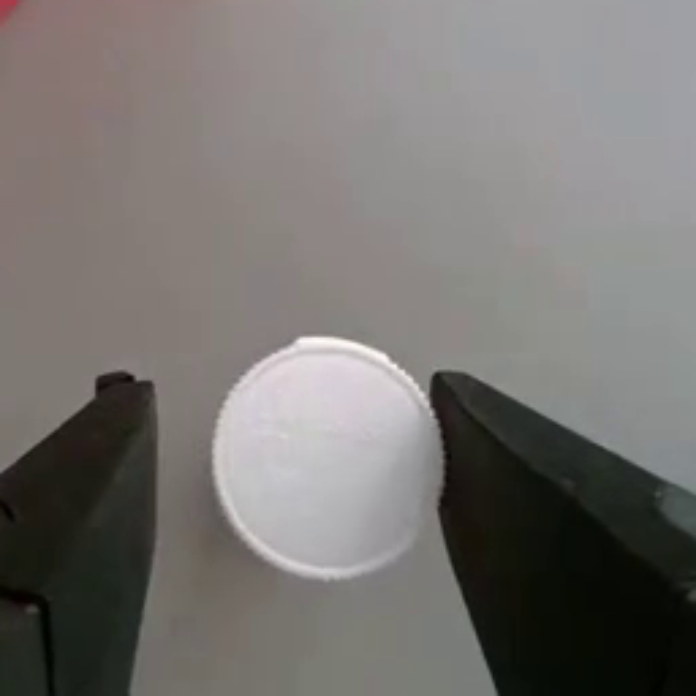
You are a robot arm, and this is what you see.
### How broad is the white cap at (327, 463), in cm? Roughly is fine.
Around 3 cm

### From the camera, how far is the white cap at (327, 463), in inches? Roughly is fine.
Around 4 in

